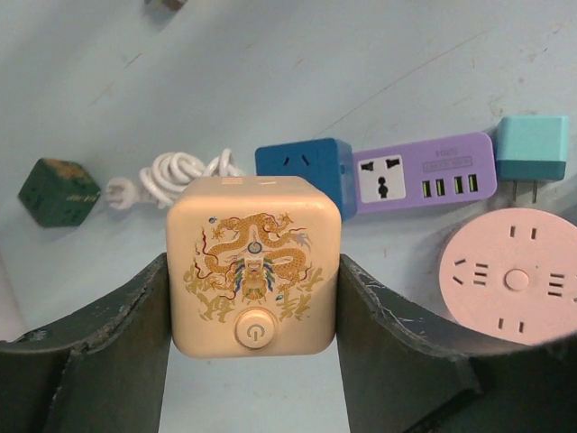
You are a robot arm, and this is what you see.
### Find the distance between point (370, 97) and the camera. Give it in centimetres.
33.7

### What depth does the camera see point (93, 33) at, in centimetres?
43.8

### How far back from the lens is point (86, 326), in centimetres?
7.8

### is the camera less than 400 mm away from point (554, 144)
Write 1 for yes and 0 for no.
1

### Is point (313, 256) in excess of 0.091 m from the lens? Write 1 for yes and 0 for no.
1

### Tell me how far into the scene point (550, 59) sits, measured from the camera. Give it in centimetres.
29.5

